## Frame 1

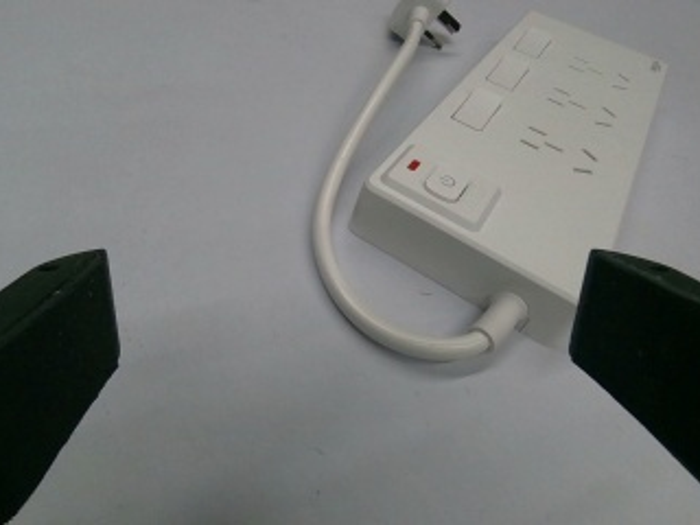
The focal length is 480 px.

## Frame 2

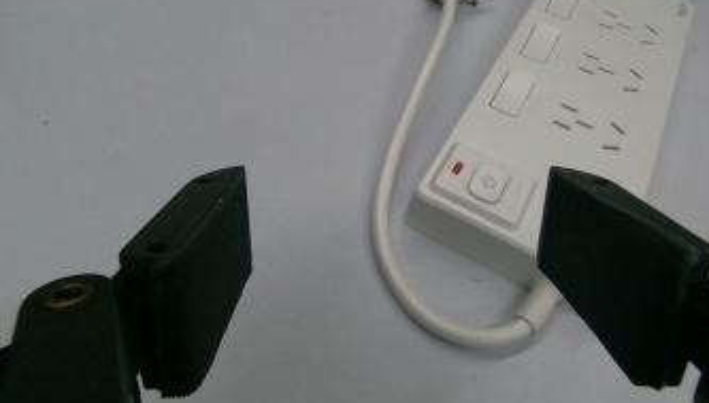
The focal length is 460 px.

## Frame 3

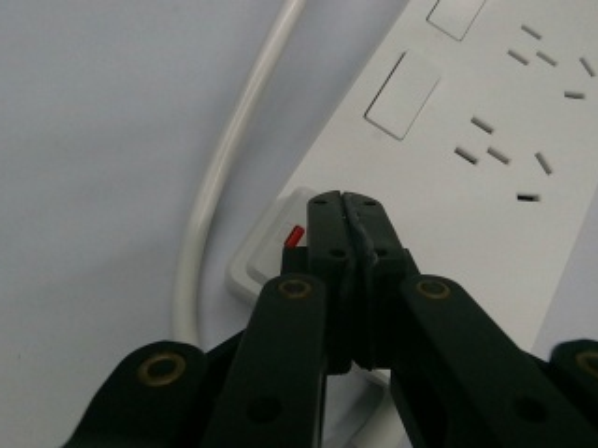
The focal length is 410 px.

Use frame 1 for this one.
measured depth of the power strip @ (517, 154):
199 mm
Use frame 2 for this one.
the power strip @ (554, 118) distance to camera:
211 mm
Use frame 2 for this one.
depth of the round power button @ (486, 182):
187 mm
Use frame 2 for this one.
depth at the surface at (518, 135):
204 mm
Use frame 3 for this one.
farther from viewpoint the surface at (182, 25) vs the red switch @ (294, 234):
the surface at (182, 25)
